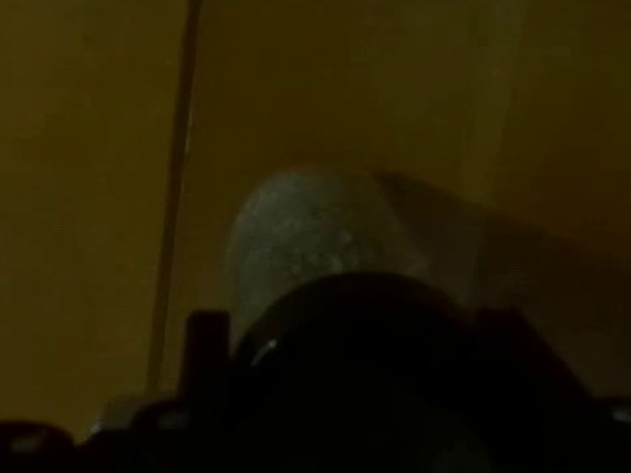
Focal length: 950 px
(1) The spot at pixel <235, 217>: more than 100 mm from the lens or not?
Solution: Yes
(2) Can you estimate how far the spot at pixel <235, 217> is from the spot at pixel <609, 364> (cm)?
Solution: 11.3 cm
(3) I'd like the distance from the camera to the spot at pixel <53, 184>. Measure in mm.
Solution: 238 mm
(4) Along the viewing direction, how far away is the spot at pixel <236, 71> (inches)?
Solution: 9.4 in
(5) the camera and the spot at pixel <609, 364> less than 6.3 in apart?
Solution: No
